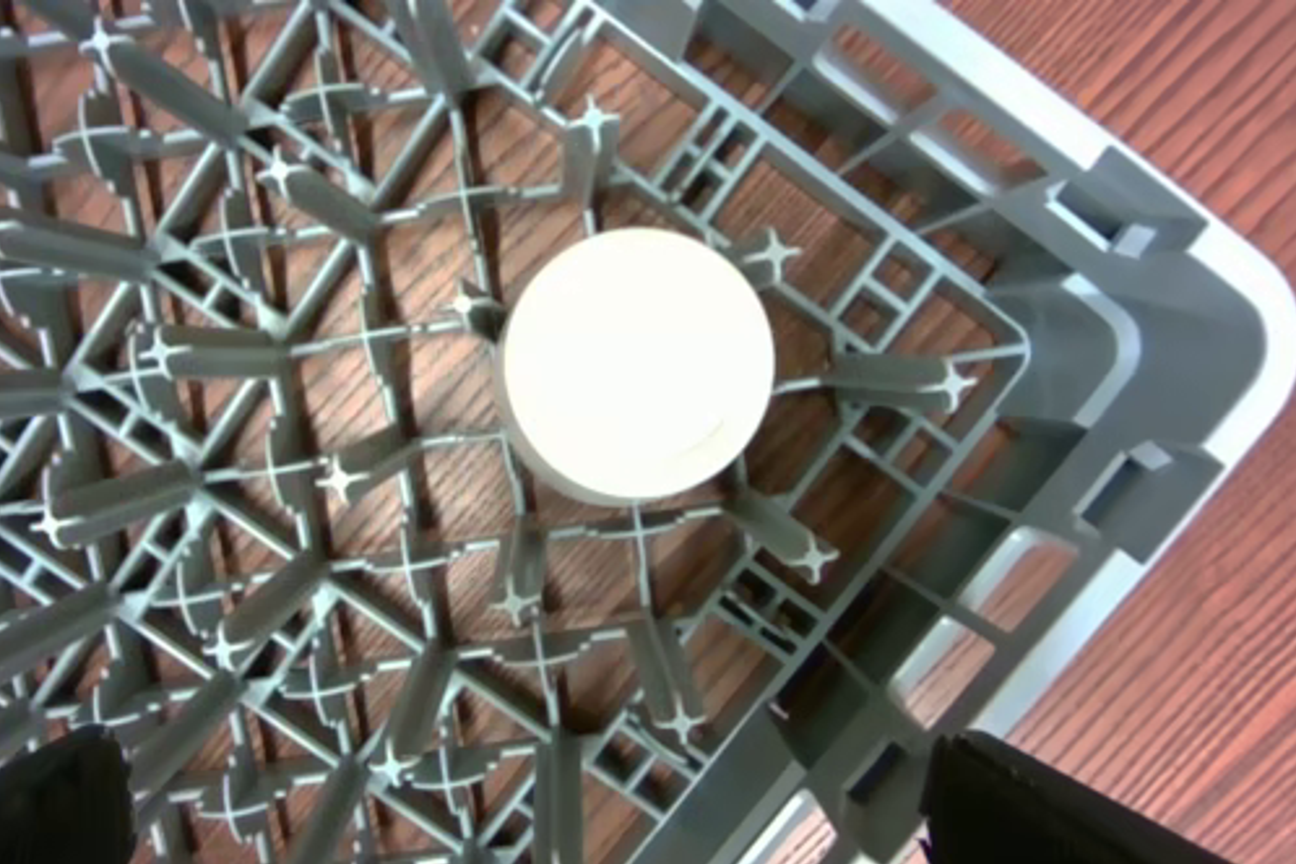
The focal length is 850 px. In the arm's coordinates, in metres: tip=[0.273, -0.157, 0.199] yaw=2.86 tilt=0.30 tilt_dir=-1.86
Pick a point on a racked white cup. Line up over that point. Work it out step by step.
Racked white cup: at (633, 363)
Spot straight below the gripper: (529, 493)
Offset right in the image ≈ 0.021 m
Offset up in the image ≈ 0.046 m
Image right, in the arm's axes = (cos(yaw), sin(yaw)) = (cos(2.86), sin(2.86)) = (-0.961, 0.278)
Image up, in the arm's axes = (-sin(yaw), cos(yaw)) = (-0.278, -0.961)
Move = offset right × image right + offset up × image up = 0.021 × (-0.961, 0.278) + 0.046 × (-0.278, -0.961) = (-0.033, -0.038) m
Target = tip + move = (0.273, -0.157) + (-0.033, -0.038) = (0.240, -0.195) m
Length of the move = √((-0.033)² + (-0.038)²) = 0.050 m
Already lined up (within 0.02 m)? 0.050 ≥ 0.02, so no
